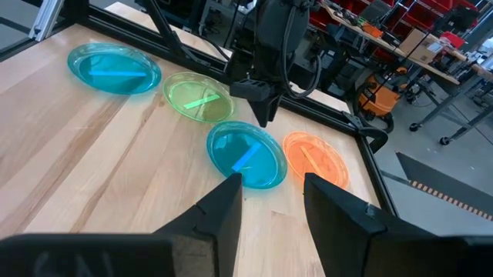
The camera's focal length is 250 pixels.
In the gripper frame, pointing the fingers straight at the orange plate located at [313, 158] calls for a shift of 0.130 metres to the right and 0.168 metres down.
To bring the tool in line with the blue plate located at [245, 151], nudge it left.
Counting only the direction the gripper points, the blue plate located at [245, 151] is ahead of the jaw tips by 0.329 metres.
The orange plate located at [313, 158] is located 0.446 metres from the end effector's fingertips.
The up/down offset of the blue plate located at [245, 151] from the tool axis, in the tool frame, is 0.125 metres down.
